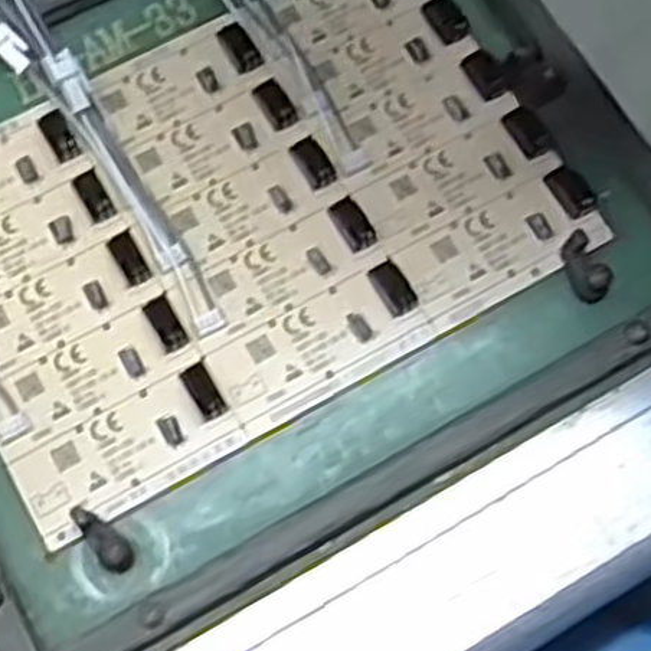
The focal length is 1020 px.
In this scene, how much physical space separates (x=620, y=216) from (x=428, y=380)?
3.20 inches

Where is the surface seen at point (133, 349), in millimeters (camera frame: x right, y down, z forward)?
(-58, 7, 305)

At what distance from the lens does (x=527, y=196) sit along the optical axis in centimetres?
32.6

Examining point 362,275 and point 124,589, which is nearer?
point 124,589

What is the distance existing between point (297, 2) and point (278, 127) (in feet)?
0.158

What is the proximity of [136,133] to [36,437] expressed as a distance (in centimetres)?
10.2

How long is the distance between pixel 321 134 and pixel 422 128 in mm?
33

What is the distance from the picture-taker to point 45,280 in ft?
1.020

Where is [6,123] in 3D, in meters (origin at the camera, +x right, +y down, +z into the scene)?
(-0.102, -0.065, 0.326)

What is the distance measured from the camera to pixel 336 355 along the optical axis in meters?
0.307

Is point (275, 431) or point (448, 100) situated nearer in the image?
point (275, 431)

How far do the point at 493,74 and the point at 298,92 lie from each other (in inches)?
2.51

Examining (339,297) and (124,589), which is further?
(339,297)

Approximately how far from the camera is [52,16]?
1.104 feet

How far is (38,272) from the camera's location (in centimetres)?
31.2

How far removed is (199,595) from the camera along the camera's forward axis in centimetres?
27.5

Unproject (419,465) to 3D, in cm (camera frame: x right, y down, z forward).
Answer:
(2.6, 3.9, 28.9)

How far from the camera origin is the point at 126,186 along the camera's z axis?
0.315 m

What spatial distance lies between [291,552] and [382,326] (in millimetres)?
74

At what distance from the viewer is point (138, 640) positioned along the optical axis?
0.271 metres

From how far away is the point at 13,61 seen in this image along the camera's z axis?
1.053 ft
